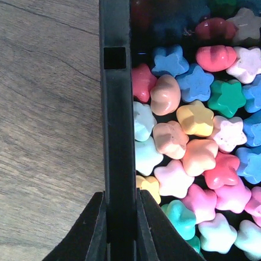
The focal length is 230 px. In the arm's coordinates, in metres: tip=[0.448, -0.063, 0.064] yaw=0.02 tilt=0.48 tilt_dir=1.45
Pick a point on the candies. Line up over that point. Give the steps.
Candies: pixel (208, 123)
Spot straight below the gripper: (122, 204)
Error right in the picture ≈ 0.052 m
Error up in the picture ≈ 0.032 m
Picture right, in the arm's axes = (cos(yaw), sin(yaw)) = (cos(0.02), sin(0.02)) = (1.000, 0.020)
Picture up, in the arm's axes = (-sin(yaw), cos(yaw)) = (-0.020, 1.000)
Move = error right * picture right + error up * picture up = 0.052 * (1.000, 0.020) + 0.032 * (-0.020, 1.000) = (0.051, 0.033) m
Goal = tip + move = (0.448, -0.063) + (0.051, 0.033) = (0.499, -0.030) m
Length of the move = sqrt(0.051^2 + 0.033^2) = 0.061 m
Lined up already (within 0.02 m)? 0.061 >= 0.02, so no
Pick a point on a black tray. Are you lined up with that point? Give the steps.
Black tray: pixel (117, 94)
Spot straight below the gripper: (122, 204)
Error right in the picture ≈ -0.002 m
Error up in the picture ≈ 0.041 m
Picture right, in the arm's axes = (cos(yaw), sin(yaw)) = (cos(0.02), sin(0.02)) = (1.000, 0.020)
Picture up, in the arm's axes = (-sin(yaw), cos(yaw)) = (-0.020, 1.000)
Move = error right * picture right + error up * picture up = -0.002 * (1.000, 0.020) + 0.041 * (-0.020, 1.000) = (-0.003, 0.041) m
Goal = tip + move = (0.448, -0.063) + (-0.003, 0.041) = (0.445, -0.022) m
Length of the move = sqrt((-0.003)^2 + 0.041^2) = 0.041 m
Lined up (within 0.02 m)? 0.041 >= 0.02, so no
